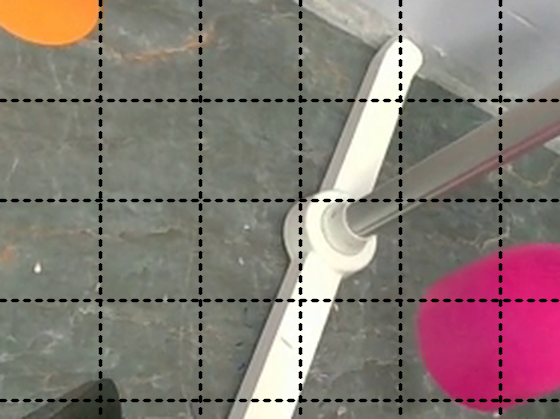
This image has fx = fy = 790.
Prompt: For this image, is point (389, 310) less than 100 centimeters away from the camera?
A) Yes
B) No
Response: A)

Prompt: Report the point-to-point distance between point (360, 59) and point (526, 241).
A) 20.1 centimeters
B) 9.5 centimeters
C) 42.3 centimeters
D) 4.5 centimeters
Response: A)

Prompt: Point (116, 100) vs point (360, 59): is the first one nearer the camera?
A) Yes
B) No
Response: A)

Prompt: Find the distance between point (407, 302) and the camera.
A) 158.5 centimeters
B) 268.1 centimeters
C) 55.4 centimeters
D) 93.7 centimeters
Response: C)

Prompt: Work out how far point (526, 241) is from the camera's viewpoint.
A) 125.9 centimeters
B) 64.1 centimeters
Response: B)

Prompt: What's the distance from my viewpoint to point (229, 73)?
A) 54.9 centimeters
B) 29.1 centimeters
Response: A)

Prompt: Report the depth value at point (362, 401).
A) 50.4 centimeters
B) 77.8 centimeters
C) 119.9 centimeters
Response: A)

